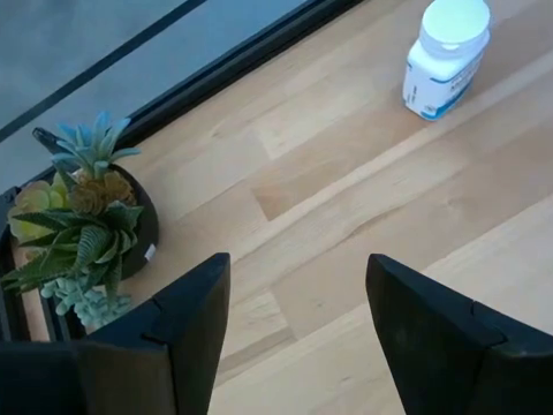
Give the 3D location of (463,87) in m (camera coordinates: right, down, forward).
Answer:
(0.142, -0.092, 0.287)

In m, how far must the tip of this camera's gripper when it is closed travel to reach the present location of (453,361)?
0.051

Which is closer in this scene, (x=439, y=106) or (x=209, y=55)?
(x=439, y=106)

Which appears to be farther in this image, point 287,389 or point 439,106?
point 439,106

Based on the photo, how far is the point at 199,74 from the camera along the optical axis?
36.4 cm

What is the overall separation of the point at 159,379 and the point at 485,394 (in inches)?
1.98

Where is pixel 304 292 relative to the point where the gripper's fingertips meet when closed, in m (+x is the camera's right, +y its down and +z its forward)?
(0.015, 0.046, 0.181)

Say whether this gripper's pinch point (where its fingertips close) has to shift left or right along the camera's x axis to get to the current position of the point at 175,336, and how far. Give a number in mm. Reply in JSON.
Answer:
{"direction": "left", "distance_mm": 24}

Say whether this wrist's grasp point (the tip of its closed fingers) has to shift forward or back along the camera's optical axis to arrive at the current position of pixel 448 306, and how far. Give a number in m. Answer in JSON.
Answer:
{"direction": "back", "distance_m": 0.037}

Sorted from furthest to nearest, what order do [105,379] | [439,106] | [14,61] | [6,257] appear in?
[14,61] > [6,257] > [439,106] > [105,379]

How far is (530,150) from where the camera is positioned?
28.4cm

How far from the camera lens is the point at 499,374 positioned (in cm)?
5.5

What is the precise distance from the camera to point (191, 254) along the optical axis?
0.323m

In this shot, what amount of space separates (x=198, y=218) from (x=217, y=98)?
0.411ft

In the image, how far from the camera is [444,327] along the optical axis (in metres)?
0.068

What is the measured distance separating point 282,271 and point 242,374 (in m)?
0.084

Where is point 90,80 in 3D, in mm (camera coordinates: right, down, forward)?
(-806, -551, 1583)

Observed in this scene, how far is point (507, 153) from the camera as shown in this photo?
28.8cm

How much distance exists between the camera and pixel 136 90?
1.492 meters

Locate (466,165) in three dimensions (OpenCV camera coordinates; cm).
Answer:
(14.6, -3.3, 29.2)

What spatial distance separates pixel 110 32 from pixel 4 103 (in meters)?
0.595

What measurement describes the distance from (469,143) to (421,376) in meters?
0.266

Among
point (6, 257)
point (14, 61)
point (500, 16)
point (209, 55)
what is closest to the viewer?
point (500, 16)

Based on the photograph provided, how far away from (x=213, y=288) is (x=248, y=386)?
8.87 inches

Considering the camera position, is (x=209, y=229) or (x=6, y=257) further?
(x=6, y=257)

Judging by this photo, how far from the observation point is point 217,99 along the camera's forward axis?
37.1cm

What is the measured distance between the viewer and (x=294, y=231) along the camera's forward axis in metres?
0.309
